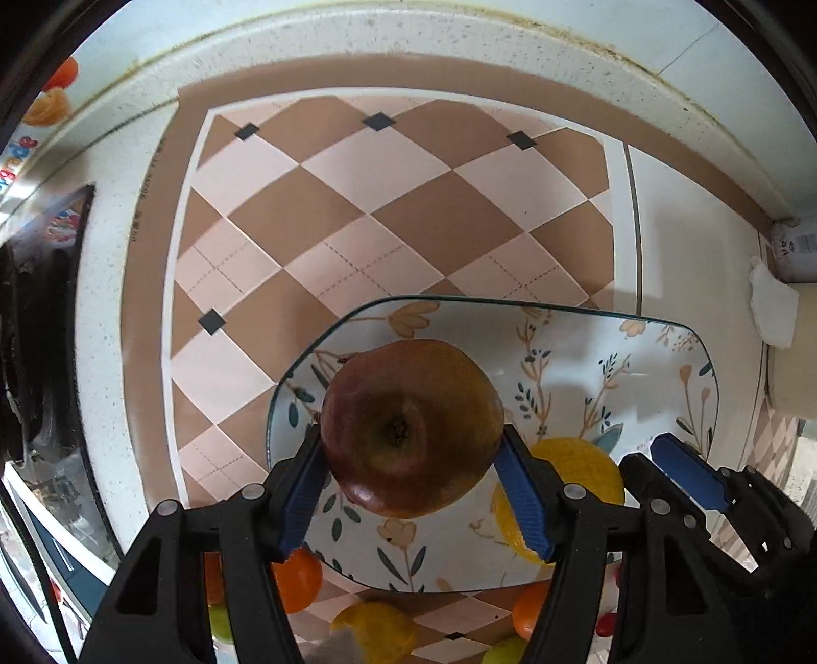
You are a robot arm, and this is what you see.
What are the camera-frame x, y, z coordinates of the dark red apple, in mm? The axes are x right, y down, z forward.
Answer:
(0, 23, 87)
